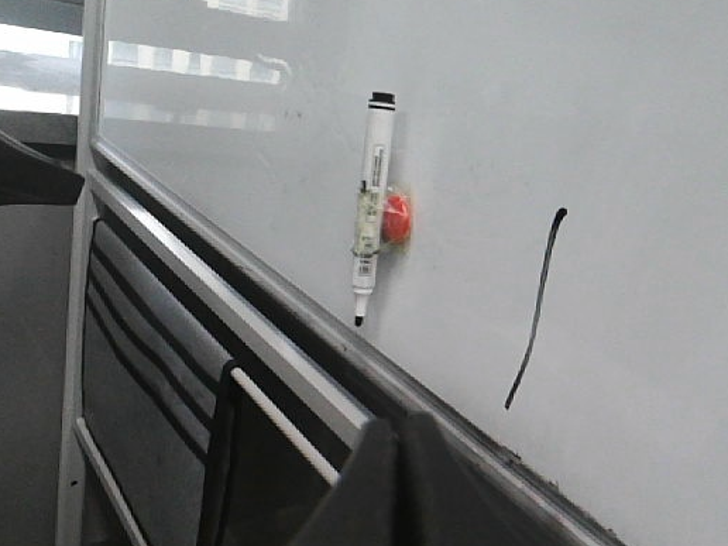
How far is the point at <708, 151> from me, looking through this camera?
Answer:
The point at <708, 151> appears at a camera distance of 256 mm.
How far is the point at <343, 514> from me, looking through this camera?
Answer:
The depth of the point at <343, 514> is 82 mm.
From the camera's point of view, which is nearer: the point at <304, 539> or the point at <464, 385>?
Answer:
Of the point at <304, 539> and the point at <464, 385>, the lower depth value goes to the point at <304, 539>.
